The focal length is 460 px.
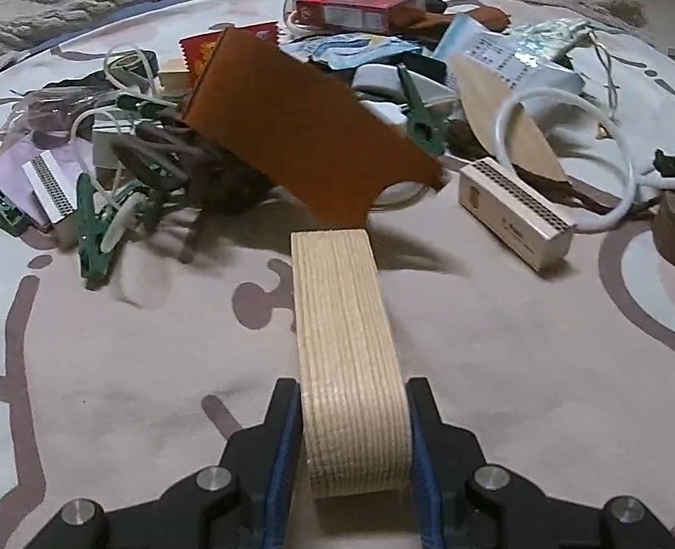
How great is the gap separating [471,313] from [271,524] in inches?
4.34

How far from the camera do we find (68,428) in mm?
132

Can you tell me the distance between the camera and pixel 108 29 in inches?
15.29

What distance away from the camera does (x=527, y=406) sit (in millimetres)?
133

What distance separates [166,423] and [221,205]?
110 mm

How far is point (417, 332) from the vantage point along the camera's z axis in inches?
6.11

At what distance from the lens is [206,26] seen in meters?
0.388

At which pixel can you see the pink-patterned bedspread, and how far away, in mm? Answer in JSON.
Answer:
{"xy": [538, 362], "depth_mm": 143}

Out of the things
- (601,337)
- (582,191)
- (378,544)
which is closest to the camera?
(378,544)

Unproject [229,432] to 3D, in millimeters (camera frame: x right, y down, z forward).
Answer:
(-34, 50, 134)

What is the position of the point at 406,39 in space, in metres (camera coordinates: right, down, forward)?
(0.051, -0.174, 0.301)

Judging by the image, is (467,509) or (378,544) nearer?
(467,509)

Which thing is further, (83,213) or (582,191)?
(582,191)

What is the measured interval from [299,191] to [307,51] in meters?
0.165

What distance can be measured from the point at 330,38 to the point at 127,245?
0.645 feet

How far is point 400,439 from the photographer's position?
0.326 feet

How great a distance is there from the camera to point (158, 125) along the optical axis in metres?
0.191

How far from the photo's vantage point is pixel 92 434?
0.432 ft
